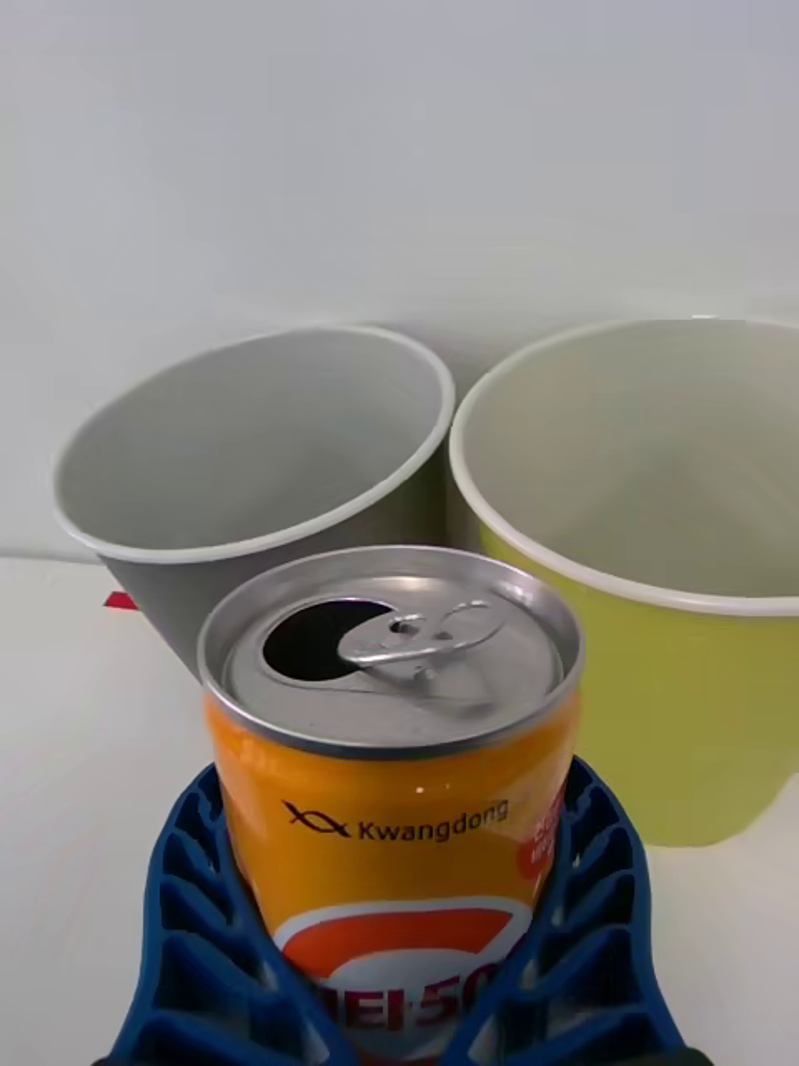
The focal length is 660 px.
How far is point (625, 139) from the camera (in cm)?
29.5
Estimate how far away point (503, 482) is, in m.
0.331
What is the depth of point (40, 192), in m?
0.387
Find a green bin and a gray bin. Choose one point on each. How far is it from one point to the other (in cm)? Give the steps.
Green bin: at (640, 517), depth ~ 39.8 cm
Gray bin: at (250, 458), depth ~ 44.1 cm
Offset in the image plane ~ 24.9 cm
Depth offset = 44.1 - 39.8 = 4.3 cm
Distance = sqrt(offset in the image plane**2 + depth offset**2) = sqrt(24.9**2 + 4.3**2) = 25.3 cm
